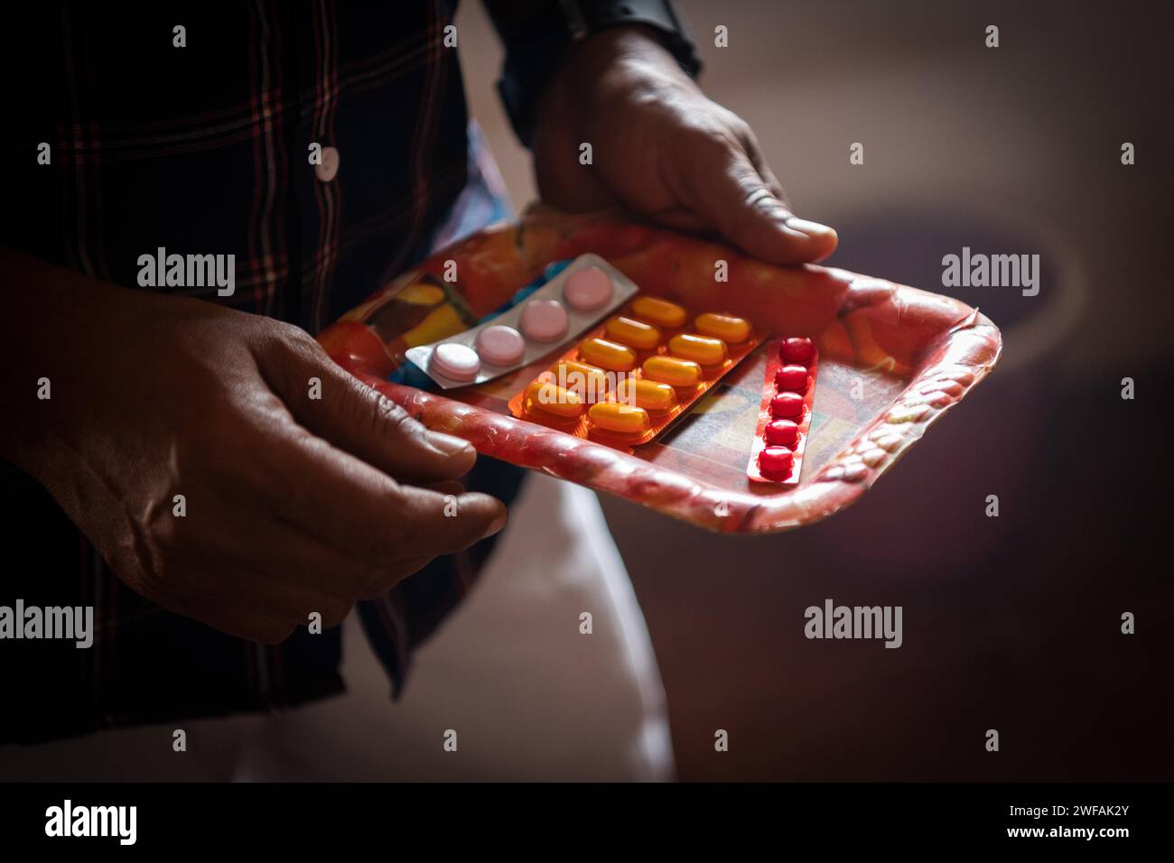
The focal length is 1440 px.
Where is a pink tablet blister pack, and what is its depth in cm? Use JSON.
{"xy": [528, 327], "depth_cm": 48.8}
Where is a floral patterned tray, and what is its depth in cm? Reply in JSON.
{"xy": [714, 440], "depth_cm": 44.9}
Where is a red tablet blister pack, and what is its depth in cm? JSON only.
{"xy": [785, 412], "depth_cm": 45.3}
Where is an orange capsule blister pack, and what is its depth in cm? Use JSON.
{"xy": [637, 372], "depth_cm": 47.0}
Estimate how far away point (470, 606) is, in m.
0.56
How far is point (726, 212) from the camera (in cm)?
50.5
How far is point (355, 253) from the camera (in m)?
0.50
